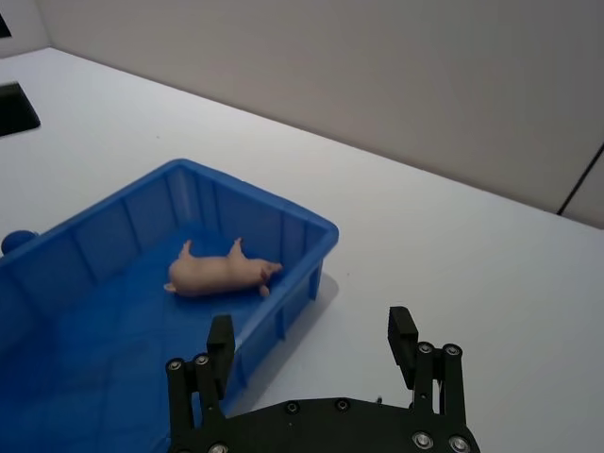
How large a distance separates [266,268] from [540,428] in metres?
0.228

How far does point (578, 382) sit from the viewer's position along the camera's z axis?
0.910 ft

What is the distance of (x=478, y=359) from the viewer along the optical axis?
0.289 meters

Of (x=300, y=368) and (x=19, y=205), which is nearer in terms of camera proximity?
(x=300, y=368)

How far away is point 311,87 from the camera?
20.37 inches

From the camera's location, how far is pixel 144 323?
297 mm

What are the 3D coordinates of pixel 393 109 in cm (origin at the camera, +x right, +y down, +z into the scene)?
(11.8, -15.0, 47.3)

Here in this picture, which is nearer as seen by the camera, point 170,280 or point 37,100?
point 170,280

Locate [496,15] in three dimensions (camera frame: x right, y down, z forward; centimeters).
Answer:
(19.4, -20.9, 36.4)

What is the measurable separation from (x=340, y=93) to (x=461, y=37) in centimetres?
16.3

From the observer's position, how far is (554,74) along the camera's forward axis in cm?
36.5

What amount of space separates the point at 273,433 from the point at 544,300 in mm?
323

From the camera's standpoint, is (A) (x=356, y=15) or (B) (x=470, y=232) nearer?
(B) (x=470, y=232)

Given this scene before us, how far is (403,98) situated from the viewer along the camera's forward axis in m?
0.459

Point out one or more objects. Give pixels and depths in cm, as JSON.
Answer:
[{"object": "pig", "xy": [222, 272], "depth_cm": 31.0}]

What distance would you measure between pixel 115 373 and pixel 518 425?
285mm

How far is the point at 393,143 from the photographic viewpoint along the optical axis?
50.2 cm

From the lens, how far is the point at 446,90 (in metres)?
0.427
